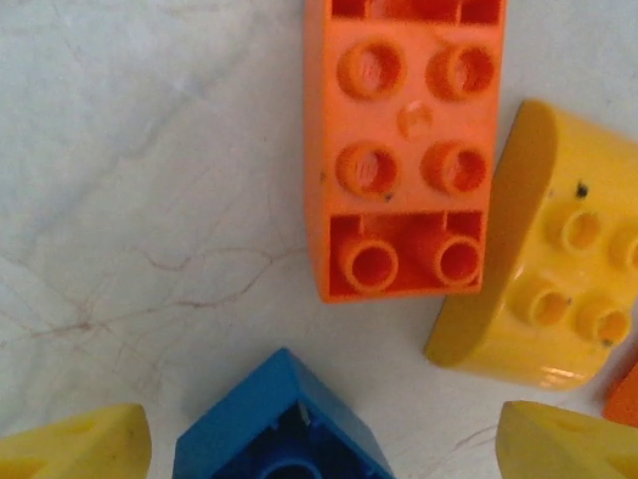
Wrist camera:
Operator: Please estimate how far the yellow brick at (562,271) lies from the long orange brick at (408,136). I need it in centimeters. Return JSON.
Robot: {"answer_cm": 4.3}
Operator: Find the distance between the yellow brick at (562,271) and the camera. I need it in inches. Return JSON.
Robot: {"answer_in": 3.7}
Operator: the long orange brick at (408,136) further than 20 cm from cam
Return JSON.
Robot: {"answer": false}
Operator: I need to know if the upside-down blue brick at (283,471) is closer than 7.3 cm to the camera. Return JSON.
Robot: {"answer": false}
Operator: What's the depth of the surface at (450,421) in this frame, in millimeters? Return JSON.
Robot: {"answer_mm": 121}
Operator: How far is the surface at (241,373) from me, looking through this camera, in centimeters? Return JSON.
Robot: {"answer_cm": 10.6}
